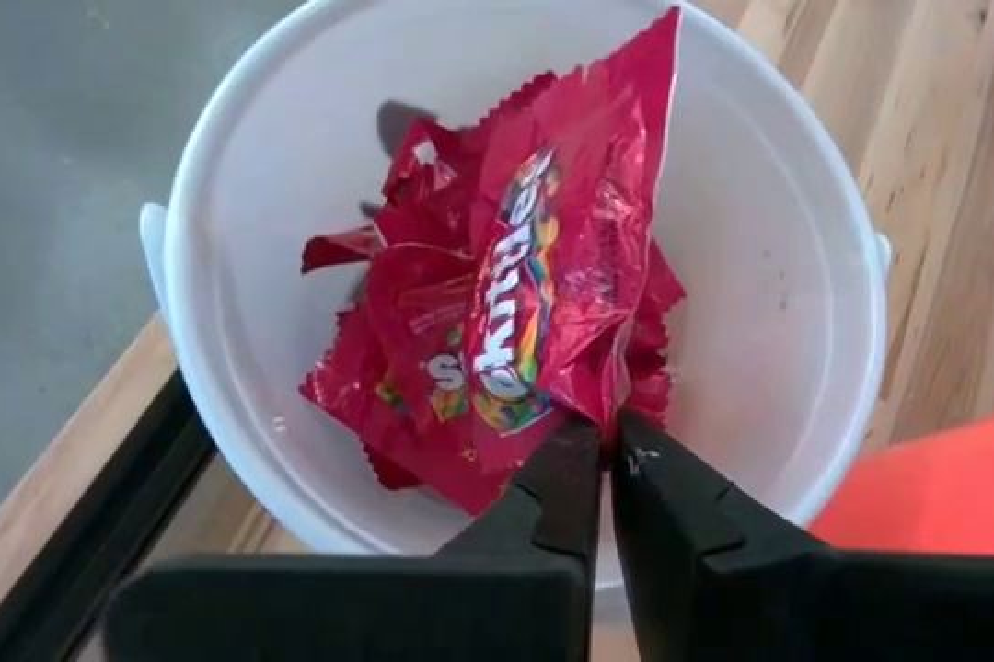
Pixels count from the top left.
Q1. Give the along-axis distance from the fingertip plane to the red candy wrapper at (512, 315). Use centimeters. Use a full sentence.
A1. The along-axis distance from the fingertips to the red candy wrapper at (512, 315) works out to 1.5 centimeters.

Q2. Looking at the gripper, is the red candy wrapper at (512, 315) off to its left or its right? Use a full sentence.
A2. The side of the gripper that the red candy wrapper at (512, 315) is on is the left.

